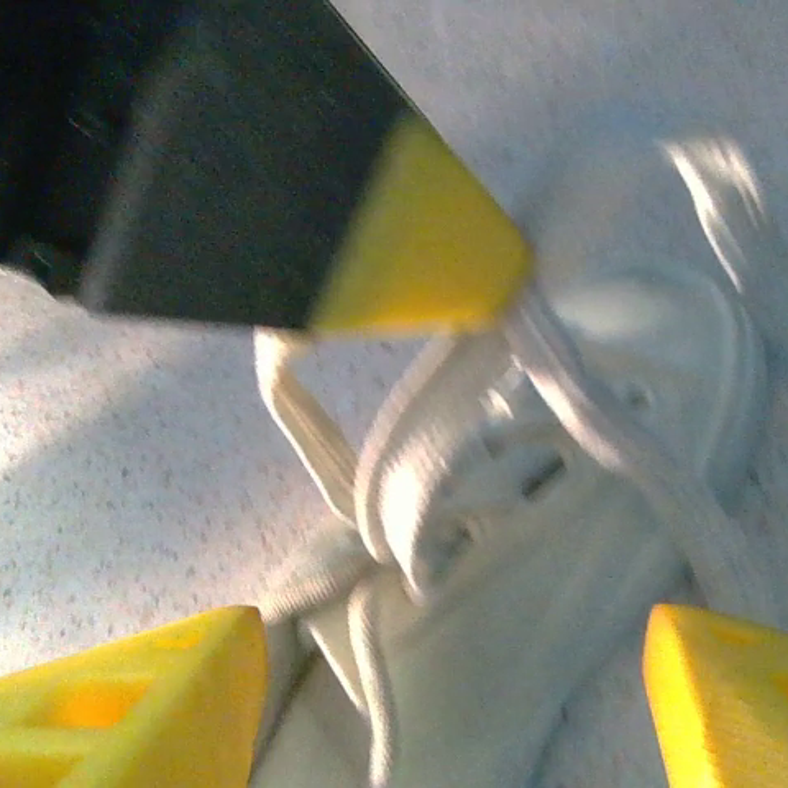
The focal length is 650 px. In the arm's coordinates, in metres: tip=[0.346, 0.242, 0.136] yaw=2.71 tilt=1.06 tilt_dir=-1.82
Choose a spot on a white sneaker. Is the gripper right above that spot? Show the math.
White sneaker: at (537, 476)
Where the gripper would land: (578, 727)
Error right in the picture ≈ 0.004 m
Error up in the picture ≈ 0.053 m
Picture right, in the arm's axes = (cos(yaw), sin(yaw)) = (cos(2.71), sin(2.71)) = (-0.908, 0.418)
Picture up, in the arm's axes = (-sin(yaw), cos(yaw)) = (-0.418, -0.908)
Move = error right × picture right + error up × picture up = 0.004 × (-0.908, 0.418) + 0.053 × (-0.418, -0.908) = (-0.026, -0.046) m
New position = tip + move = (0.346, 0.242) + (-0.026, -0.046) = (0.320, 0.196) m
Distance to move = √((-0.026)² + (-0.046)²) = 0.053 m
Lined up (within 0.02 m)? 0.053 ≥ 0.02, so no
